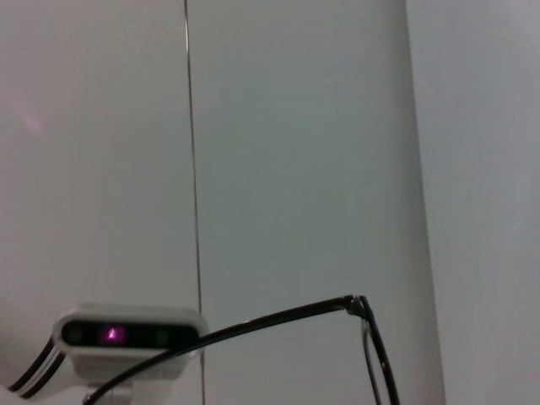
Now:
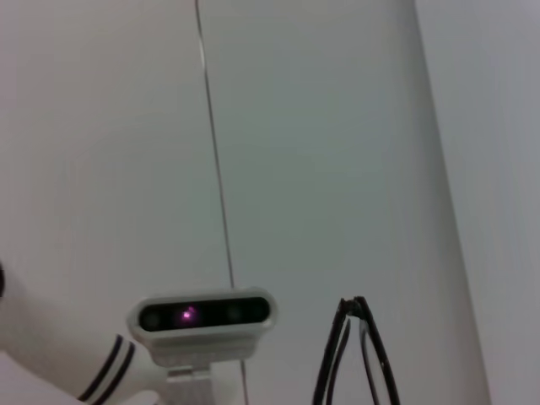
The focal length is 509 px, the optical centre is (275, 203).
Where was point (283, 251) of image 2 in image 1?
[252, 248]
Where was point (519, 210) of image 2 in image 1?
[488, 226]
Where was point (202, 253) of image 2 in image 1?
[169, 245]
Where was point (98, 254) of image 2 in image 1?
[61, 238]
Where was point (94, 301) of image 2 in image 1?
[53, 286]
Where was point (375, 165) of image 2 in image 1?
[352, 170]
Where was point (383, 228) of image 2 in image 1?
[354, 233]
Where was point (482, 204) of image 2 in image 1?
[453, 217]
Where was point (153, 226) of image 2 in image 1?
[120, 214]
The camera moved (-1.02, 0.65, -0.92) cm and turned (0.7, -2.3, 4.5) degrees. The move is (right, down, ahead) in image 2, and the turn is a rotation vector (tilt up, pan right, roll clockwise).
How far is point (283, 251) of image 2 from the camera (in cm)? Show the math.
In image 1: (252, 248)
Lens distortion: small
Without the rotation = (252, 248) rotated by (-0.7, 2.3, -4.5) degrees = (276, 255)
Shift in x = 276 - 283 = -7 px, too small to triangulate
Depth by eye ≈ 79.1 cm
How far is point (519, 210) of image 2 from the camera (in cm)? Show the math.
In image 1: (488, 226)
Lens distortion: small
Without the rotation = (488, 226) rotated by (-0.7, 2.3, -4.5) degrees = (514, 215)
Shift in x = 514 - 519 = -5 px, too small to triangulate
Depth by eye ≈ 70.0 cm
